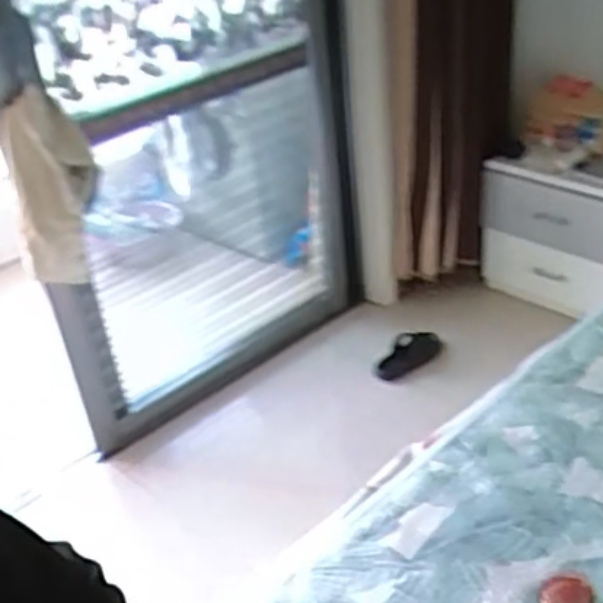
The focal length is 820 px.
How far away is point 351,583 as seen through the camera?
1280 mm

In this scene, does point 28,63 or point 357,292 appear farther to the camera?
point 357,292

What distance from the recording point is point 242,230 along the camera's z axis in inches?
106.46

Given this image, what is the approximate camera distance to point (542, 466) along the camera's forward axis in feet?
4.843

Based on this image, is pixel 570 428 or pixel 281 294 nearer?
pixel 570 428

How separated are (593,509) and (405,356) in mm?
1134

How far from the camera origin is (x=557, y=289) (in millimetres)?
2609

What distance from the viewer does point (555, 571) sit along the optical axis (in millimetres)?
1262

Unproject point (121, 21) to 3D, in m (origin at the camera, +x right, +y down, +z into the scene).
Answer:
(-0.399, -0.621, 1.854)

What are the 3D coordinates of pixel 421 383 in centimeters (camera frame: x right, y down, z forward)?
(36.5, 25.0, 248.0)

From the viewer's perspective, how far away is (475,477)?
147.8cm

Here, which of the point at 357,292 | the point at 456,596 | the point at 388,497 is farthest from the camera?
the point at 357,292

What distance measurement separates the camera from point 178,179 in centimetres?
285.1

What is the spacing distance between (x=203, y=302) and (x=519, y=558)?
1411 mm

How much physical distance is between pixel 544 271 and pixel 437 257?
1.158 ft

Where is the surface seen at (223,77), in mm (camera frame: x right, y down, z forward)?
(-178, -511, 1904)

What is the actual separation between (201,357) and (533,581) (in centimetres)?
142.2

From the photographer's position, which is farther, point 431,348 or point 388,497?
point 431,348

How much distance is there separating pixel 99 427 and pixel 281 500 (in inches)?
21.95

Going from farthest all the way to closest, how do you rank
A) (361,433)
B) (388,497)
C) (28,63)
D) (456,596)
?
(361,433) > (28,63) > (388,497) > (456,596)

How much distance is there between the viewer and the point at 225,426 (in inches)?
97.26

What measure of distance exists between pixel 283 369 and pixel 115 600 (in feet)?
7.040

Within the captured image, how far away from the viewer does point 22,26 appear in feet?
5.254
